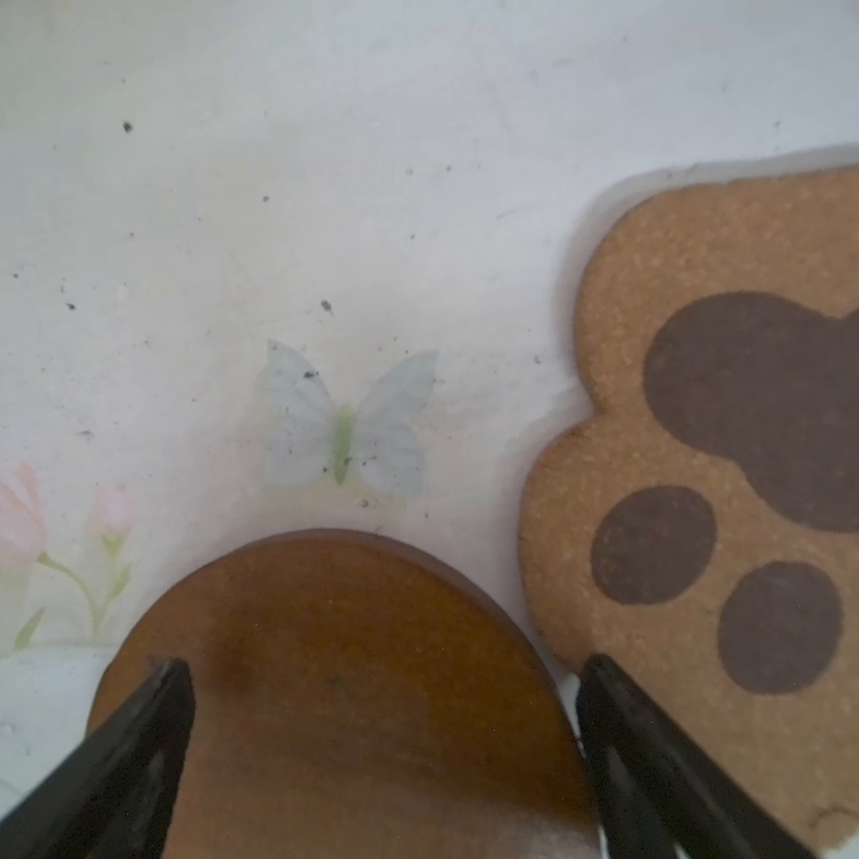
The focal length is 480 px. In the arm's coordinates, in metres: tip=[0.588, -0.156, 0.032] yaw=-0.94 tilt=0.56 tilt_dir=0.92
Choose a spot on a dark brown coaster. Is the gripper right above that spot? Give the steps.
Dark brown coaster: pixel (383, 735)
Going straight down, the gripper lands at: (383, 693)
Gap right in the picture: about 0.000 m
Gap up in the picture: about -0.008 m
Picture right, in the arm's axes = (cos(yaw), sin(yaw)) = (cos(-0.94), sin(-0.94)) = (0.590, -0.808)
Picture up, in the arm's axes = (-sin(yaw), cos(yaw)) = (0.808, 0.590)
Move = gap right * picture right + gap up * picture up = 0.000 * (0.590, -0.808) + (-0.008) * (0.808, 0.590) = (-0.006, -0.005) m
Target = tip + move = (0.588, -0.156) + (-0.006, -0.005) = (0.582, -0.161) m
Length of the move = sqrt((-0.006)^2 + (-0.005)^2) = 0.008 m
Lined up (within 0.02 m)? 0.008 < 0.02, so yes
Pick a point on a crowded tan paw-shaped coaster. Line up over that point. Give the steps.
Crowded tan paw-shaped coaster: pixel (807, 523)
Going straight down, the gripper lands at: (383, 693)
Gap right in the picture: about 0.081 m
Gap up in the picture: about 0.031 m
Picture right, in the arm's axes = (cos(yaw), sin(yaw)) = (cos(-0.94), sin(-0.94)) = (0.590, -0.808)
Picture up, in the arm's axes = (-sin(yaw), cos(yaw)) = (0.808, 0.590)
Move = gap right * picture right + gap up * picture up = 0.081 * (0.590, -0.808) + 0.031 * (0.808, 0.590) = (0.073, -0.047) m
Target = tip + move = (0.588, -0.156) + (0.073, -0.047) = (0.661, -0.203) m
Length of the move = sqrt(0.073^2 + (-0.047)^2) = 0.087 m
Lined up already (within 0.02 m)? 0.087 >= 0.02, so no
